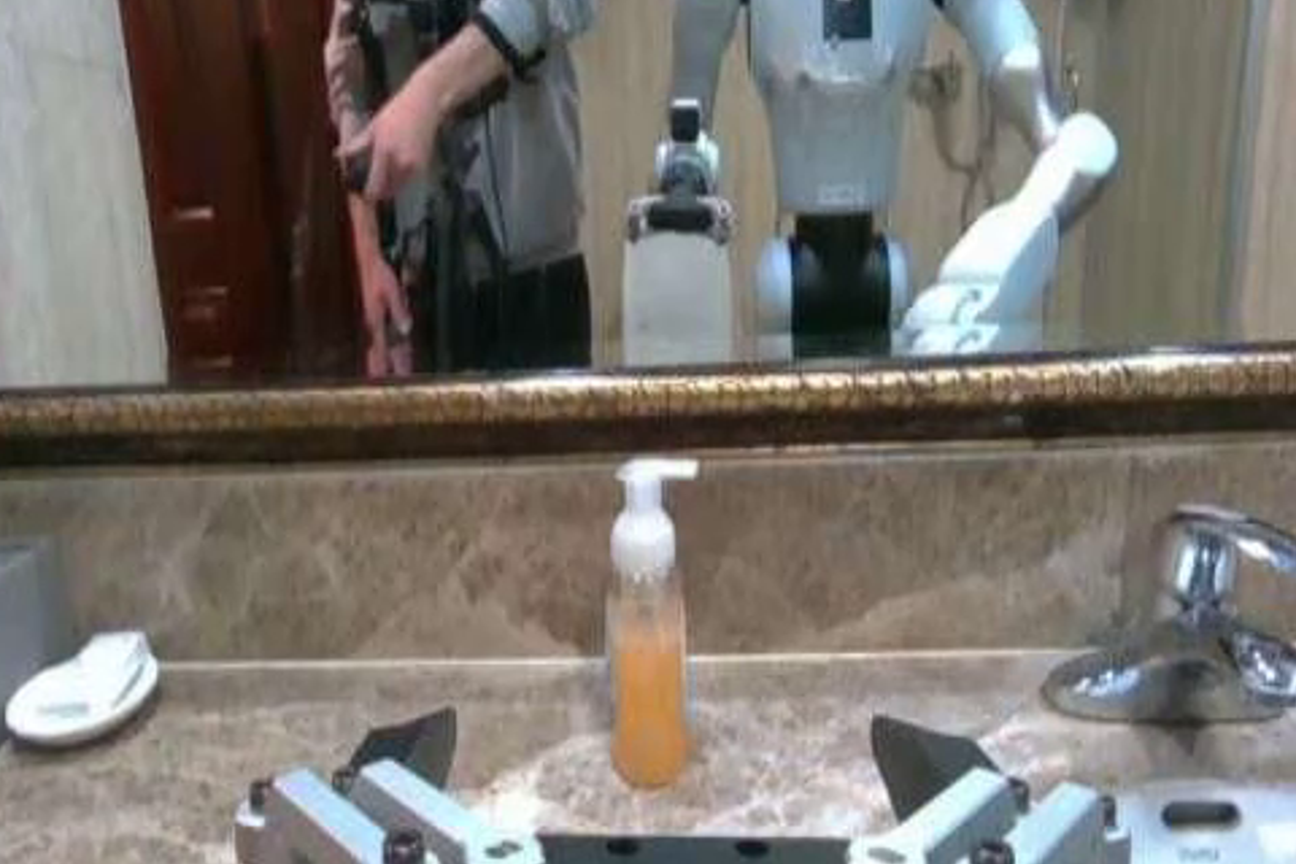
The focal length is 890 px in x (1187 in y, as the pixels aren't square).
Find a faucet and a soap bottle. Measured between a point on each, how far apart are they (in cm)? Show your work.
Faucet: at (1183, 660), depth ≈ 50.7 cm
Soap bottle: at (643, 611), depth ≈ 49.3 cm
Gap across the image ≈ 31.3 cm
Depth gap = 50.7 - 49.3 = 1.4 cm
Straight-line distance = sqrt(gap across the image^2 + depth gap^2) = sqrt(31.3^2 + 1.4^2) = 31.3 cm
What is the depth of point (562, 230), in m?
1.439
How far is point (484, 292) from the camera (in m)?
1.405
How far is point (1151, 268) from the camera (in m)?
2.250
